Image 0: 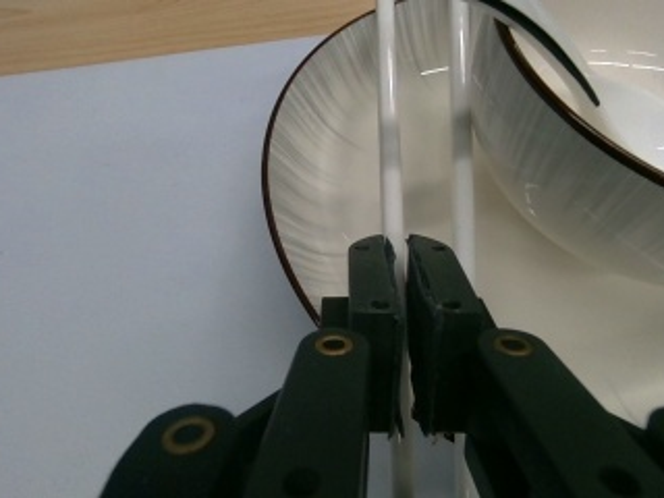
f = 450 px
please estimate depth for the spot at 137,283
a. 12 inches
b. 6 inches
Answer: b
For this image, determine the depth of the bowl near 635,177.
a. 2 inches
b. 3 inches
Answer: b
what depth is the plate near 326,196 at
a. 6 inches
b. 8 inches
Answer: a
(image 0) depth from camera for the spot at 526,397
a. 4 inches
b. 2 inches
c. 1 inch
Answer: b
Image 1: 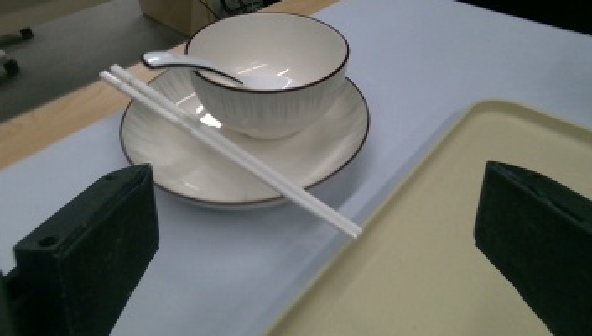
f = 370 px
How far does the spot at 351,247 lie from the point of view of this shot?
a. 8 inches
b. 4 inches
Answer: a
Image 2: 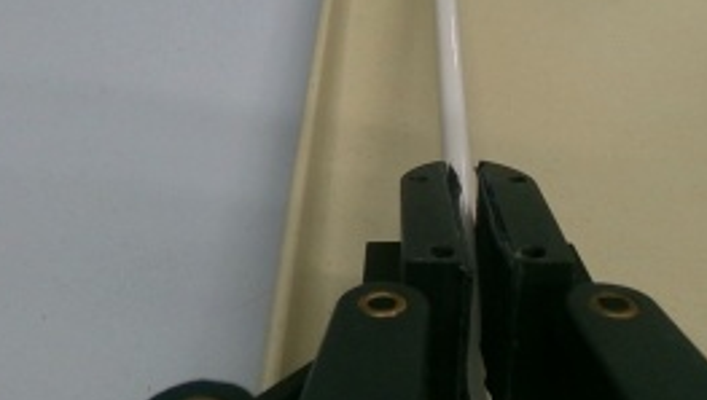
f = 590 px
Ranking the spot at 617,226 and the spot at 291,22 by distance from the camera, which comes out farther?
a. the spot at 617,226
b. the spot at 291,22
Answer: b
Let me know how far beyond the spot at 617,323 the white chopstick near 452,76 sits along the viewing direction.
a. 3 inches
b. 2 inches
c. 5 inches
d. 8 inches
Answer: a
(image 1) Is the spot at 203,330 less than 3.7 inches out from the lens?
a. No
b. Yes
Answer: a
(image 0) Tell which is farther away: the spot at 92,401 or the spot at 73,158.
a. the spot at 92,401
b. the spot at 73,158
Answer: b
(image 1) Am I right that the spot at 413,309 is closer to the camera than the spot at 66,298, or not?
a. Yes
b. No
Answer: b
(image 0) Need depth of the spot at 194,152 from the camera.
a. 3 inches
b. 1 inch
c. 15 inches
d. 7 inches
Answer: d
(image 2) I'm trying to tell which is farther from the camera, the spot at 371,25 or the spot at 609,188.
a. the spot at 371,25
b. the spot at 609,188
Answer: a
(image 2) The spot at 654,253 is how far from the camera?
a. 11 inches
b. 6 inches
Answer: b
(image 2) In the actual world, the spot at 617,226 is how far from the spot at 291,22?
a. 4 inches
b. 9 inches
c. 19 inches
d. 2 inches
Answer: a
